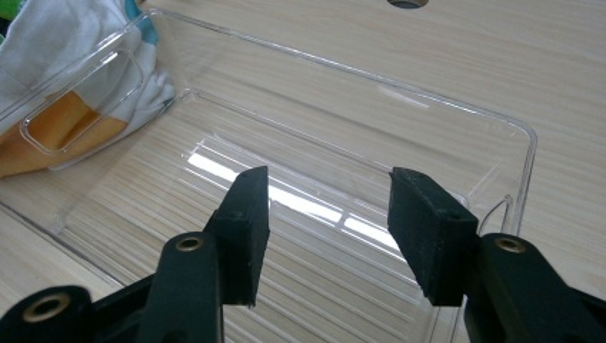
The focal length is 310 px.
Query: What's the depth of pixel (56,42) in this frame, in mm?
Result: 186 millimetres
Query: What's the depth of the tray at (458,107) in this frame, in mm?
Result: 261 millimetres
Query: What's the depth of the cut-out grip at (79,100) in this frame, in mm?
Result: 214 millimetres
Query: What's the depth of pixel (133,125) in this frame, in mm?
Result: 256 millimetres
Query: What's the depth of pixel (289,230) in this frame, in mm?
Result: 207 millimetres
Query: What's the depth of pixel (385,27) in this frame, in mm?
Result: 328 millimetres
